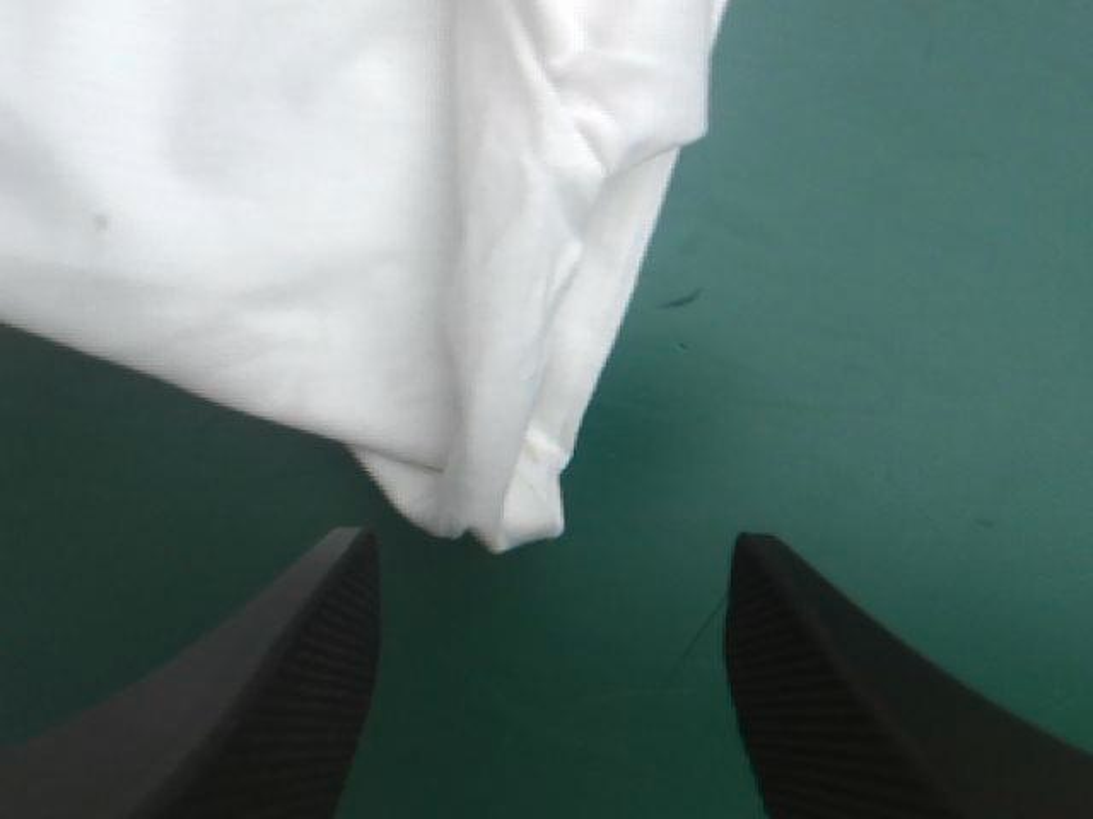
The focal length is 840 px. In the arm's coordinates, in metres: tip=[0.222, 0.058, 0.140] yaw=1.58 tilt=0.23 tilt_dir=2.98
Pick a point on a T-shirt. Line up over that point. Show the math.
T-shirt: at (359, 220)
Going straight down, the gripper lands at: (540, 490)
Gap right in the image ~ -0.037 m
Gap up in the image ~ 0.054 m
Image right, in the arm's axes = (cos(yaw), sin(yaw)) = (cos(1.58), sin(1.58)) = (-0.009, 1.000)
Image up, in the arm's axes = (-sin(yaw), cos(yaw)) = (-1.000, -0.009)
Move = gap right * image right + gap up * image up = -0.037 * (-0.009, 1.000) + 0.054 * (-1.000, -0.009) = (-0.054, -0.037) m
New position = tip + move = (0.222, 0.058) + (-0.054, -0.037) = (0.168, 0.021) m
Distance to move = sqrt((-0.054)**2 + (-0.037)**2) = 0.065 m
Lined up to begin with (within 0.02 m)? 0.065 >= 0.02, so no
